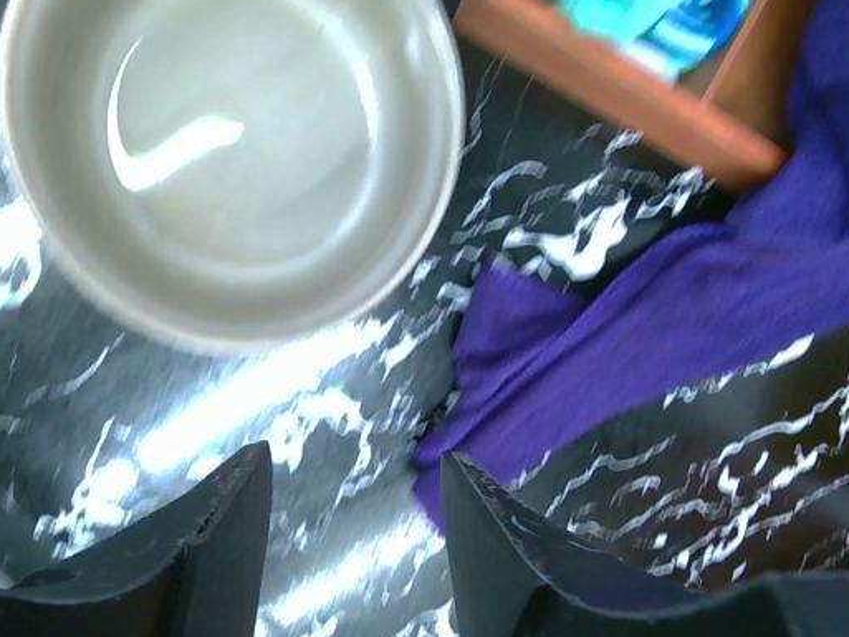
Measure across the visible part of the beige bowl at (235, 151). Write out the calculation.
Actual size ≈ 14.1 cm
Opposite edges: (10, 166), (457, 166)
Apparent size = 457 - 10 = 447 px
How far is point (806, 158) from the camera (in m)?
0.24
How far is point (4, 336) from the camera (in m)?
0.27
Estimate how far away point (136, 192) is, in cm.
24.7
